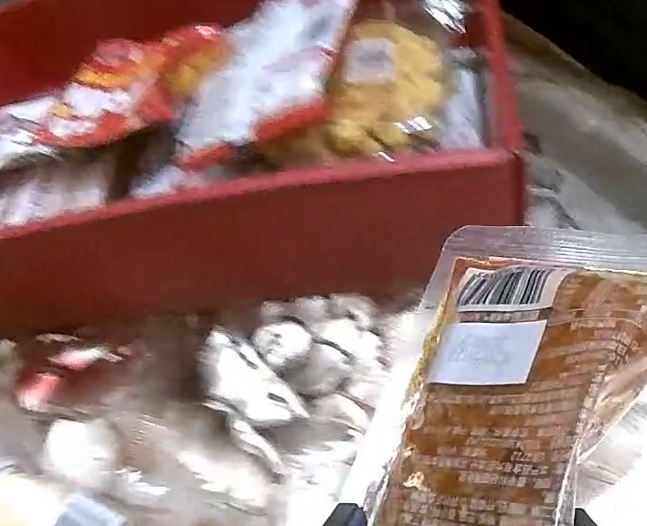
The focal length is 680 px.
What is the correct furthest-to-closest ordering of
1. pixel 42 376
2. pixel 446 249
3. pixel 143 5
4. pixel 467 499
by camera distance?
pixel 143 5 → pixel 42 376 → pixel 446 249 → pixel 467 499

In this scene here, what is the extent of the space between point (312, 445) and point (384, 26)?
0.562ft

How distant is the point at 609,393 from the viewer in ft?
0.412

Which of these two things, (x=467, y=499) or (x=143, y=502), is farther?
(x=143, y=502)

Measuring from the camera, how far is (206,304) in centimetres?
27.3

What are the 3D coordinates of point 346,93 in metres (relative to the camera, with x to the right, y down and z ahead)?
(0.007, -0.065, 0.256)

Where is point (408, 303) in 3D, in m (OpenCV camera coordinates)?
(0.032, 0.015, 0.257)

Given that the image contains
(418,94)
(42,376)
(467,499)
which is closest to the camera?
(467,499)

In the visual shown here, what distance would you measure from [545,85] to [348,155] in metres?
0.127

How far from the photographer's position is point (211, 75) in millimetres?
313

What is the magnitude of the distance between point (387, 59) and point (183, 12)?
15.7 centimetres

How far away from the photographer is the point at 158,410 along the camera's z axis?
0.259m

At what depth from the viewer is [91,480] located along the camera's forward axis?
0.819 ft

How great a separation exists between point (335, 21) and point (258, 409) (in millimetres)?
153

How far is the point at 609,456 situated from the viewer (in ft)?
0.666

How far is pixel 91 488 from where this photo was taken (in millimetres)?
248

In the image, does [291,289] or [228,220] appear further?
[291,289]

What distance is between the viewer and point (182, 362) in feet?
0.879

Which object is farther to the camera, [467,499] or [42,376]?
[42,376]

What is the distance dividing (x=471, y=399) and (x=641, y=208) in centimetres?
16.5

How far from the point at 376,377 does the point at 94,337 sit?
0.130 metres

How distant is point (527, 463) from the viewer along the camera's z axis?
12.5cm

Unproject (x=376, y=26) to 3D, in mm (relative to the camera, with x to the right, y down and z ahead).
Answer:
(19, -100, 277)
